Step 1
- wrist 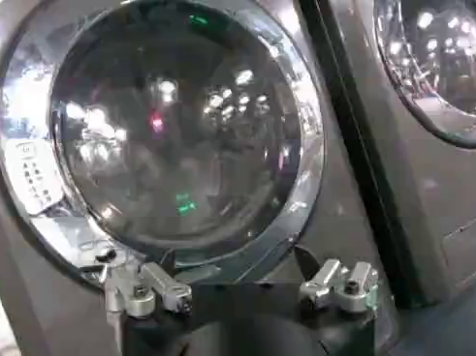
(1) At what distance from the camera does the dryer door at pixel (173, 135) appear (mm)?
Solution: 585 mm
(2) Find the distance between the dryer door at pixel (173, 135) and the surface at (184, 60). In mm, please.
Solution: 140 mm
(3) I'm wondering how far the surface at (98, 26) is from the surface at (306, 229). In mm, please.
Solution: 541 mm
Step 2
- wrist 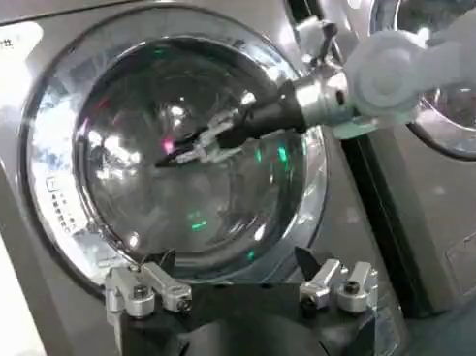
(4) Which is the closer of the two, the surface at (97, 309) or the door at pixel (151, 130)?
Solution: the surface at (97, 309)
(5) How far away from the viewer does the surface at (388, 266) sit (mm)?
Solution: 839 mm
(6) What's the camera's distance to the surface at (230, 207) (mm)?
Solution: 651 mm
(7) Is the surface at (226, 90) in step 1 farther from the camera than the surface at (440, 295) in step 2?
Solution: nope
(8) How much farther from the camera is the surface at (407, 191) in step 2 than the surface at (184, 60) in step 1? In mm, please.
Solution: 215 mm
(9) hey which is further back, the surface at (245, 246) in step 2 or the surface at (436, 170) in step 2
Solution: the surface at (436, 170) in step 2
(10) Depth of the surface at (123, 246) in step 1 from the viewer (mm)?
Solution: 507 mm
